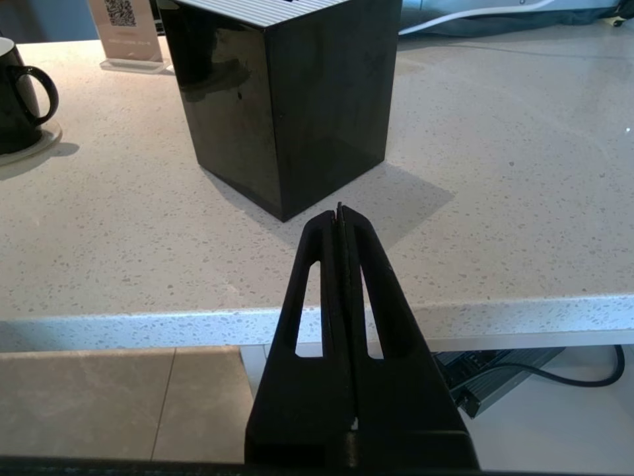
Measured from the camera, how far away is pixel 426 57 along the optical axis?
1.854 ft

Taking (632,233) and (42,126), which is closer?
(632,233)

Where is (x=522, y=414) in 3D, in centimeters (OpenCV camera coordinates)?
(51.0, 43.8, 107.3)

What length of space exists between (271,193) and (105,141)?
233 millimetres

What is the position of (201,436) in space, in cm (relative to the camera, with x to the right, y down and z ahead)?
(-28.9, 49.9, 106.4)

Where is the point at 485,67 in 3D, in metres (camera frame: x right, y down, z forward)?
(0.211, -0.214, 0.541)

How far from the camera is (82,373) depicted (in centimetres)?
118.2

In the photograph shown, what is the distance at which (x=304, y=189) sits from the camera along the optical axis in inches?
12.98

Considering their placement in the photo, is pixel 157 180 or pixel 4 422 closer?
pixel 157 180

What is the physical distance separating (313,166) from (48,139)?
313 mm

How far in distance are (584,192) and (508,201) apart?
0.225 ft

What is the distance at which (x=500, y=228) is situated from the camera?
32.9 cm

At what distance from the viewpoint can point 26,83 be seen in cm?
42.0

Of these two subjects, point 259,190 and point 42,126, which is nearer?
point 259,190

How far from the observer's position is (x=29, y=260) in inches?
12.61

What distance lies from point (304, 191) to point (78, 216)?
195mm

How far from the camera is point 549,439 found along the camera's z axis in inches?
41.44

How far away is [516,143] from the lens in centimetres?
41.4

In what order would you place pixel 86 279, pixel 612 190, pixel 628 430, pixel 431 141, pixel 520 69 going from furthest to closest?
pixel 628 430 > pixel 520 69 > pixel 431 141 > pixel 612 190 > pixel 86 279

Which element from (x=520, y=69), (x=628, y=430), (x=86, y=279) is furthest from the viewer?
(x=628, y=430)

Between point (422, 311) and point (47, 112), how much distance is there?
17.68 inches

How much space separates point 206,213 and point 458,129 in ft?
0.870

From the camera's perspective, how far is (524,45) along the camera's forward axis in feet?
1.920
